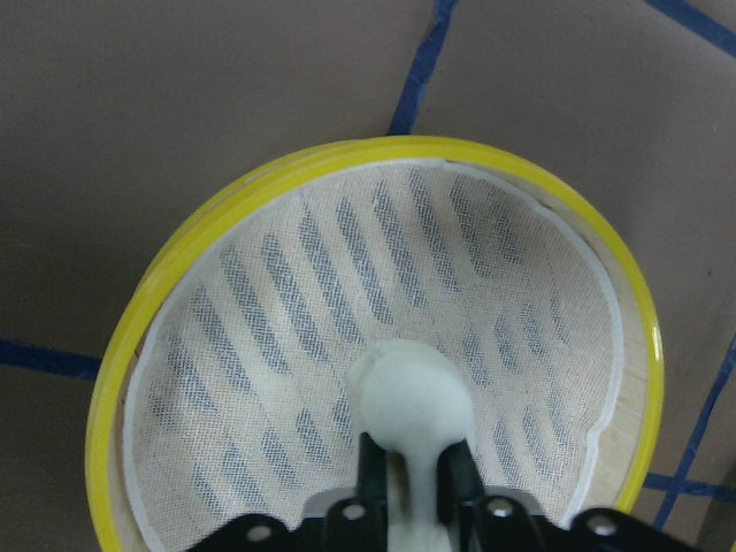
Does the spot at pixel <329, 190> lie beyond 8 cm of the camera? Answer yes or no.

yes

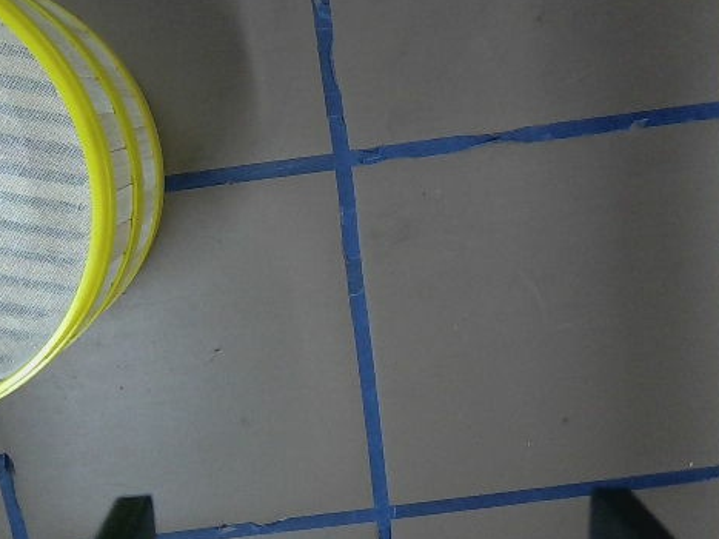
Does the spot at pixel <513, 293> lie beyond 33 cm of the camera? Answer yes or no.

yes

